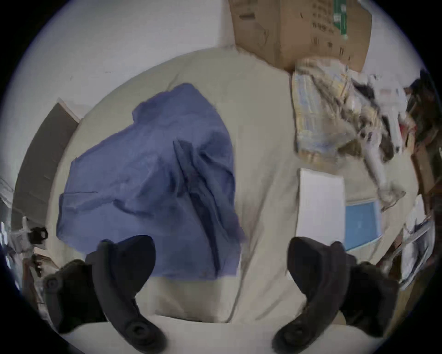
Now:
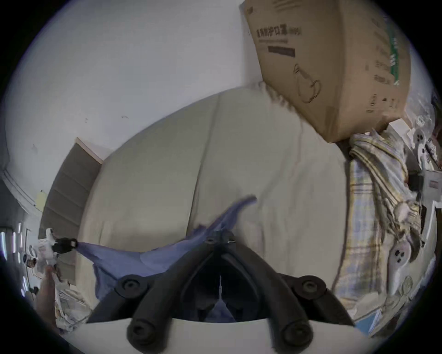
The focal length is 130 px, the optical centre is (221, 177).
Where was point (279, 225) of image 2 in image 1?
[229, 96]
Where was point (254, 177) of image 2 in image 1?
[212, 79]
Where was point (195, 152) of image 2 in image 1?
[168, 78]
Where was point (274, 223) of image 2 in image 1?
[224, 96]
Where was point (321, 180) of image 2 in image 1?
[266, 79]
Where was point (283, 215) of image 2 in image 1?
[233, 92]
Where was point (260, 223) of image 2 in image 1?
[213, 96]
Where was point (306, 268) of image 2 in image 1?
[257, 119]
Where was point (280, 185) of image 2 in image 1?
[232, 81]
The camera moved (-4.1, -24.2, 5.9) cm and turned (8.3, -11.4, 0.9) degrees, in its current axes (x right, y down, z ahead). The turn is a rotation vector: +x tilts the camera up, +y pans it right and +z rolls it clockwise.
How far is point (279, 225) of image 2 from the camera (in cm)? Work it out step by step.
Same point in image 1: (229, 96)
Lens distortion: too large to triangulate
Depth ≈ 22.5 cm
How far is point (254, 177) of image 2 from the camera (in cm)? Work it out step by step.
Same point in image 1: (212, 79)
Lens distortion: too large to triangulate
Depth ≈ 29.8 cm
